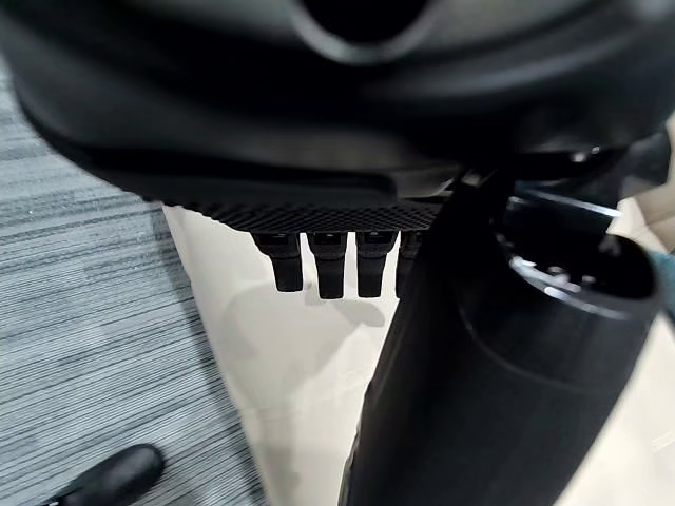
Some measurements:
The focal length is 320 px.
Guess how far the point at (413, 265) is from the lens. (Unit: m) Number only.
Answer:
0.075
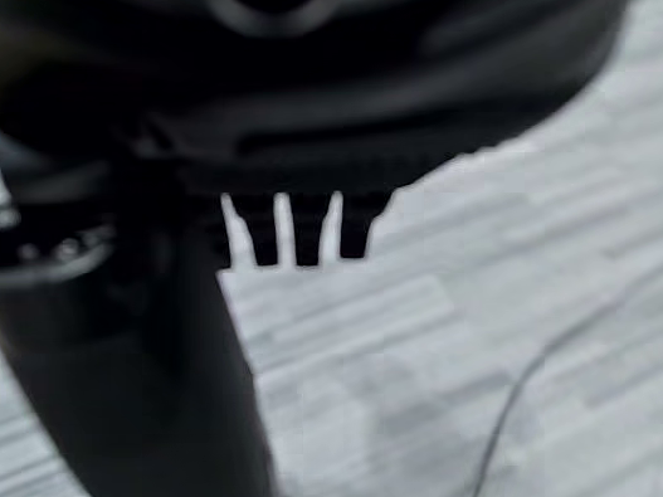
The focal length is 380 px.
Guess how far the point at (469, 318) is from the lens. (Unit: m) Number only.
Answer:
0.756
